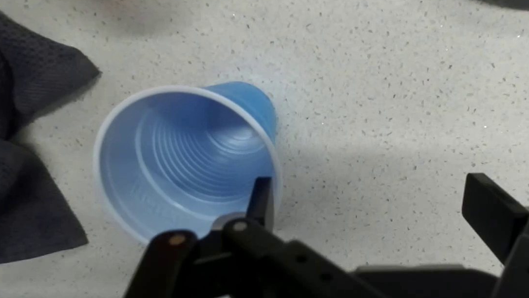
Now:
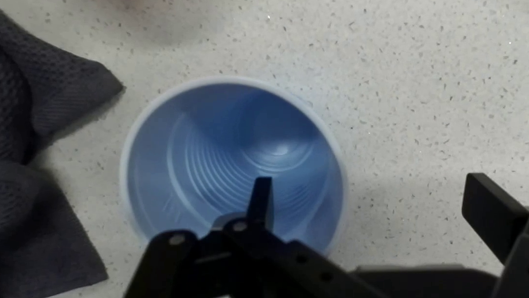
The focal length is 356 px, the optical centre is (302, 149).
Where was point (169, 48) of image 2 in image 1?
[141, 38]
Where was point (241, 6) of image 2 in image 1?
[209, 3]
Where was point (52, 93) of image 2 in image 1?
[32, 76]
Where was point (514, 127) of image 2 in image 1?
[447, 123]
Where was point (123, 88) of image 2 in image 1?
[99, 72]
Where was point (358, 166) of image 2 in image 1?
[312, 152]
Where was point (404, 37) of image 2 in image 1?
[355, 40]
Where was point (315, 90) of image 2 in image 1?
[275, 83]
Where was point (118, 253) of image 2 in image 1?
[97, 221]
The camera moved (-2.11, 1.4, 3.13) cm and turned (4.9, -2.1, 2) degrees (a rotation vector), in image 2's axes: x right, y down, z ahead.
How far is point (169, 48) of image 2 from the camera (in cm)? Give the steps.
Same point in image 1: (141, 38)
Lens distortion: small
Corrected for the turn = (141, 38) rotated by (-4.9, 2.1, -2) degrees = (157, 77)
Parallax in y = 77 - 48 = 29 px
Pixels from centre = 77 - 149 = -72 px
Depth = (focal length * move down - pixels from centre * move ahead) / parallax = (356 * 1.4 - (-72) * 3.13) / 29 = (498.4 - (-225.36)) / 29 = 723.76 / 29 = 25.0 cm
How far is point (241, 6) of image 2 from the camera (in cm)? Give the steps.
Same point in image 1: (209, 3)
Lens distortion: small
Corrected for the turn = (209, 3) rotated by (-4.9, 2.1, -2) degrees = (221, 41)
Parallax in y = 41 - 6 = 35 px
Pixels from centre = 41 - 149 = -108 px
Depth = (focal length * move down - pixels from centre * move ahead) / parallax = (356 * 1.4 - (-108) * 3.13) / 35 = (498.4 - (-338.04)) / 35 = 836.44 / 35 = 23.9 cm
